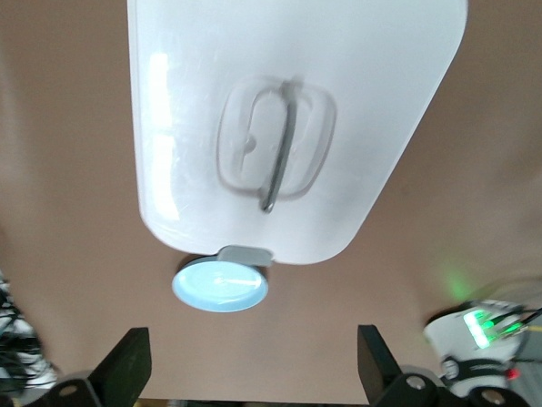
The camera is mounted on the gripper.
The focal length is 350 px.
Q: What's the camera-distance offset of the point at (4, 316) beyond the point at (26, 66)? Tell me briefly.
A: My estimate is 37.6 cm.
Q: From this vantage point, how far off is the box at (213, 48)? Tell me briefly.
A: 25.2 cm or so.
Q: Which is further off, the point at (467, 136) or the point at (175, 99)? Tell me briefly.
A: The point at (467, 136) is further.
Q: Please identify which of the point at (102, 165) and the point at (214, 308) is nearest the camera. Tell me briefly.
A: The closer one is the point at (102, 165).
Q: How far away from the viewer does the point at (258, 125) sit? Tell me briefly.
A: Estimated at 29.8 cm.
